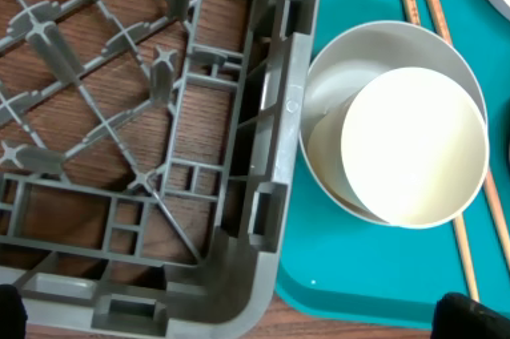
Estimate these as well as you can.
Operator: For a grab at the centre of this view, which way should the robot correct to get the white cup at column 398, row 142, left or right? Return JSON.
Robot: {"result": "right"}
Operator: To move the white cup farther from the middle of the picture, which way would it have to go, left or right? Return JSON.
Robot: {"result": "right"}
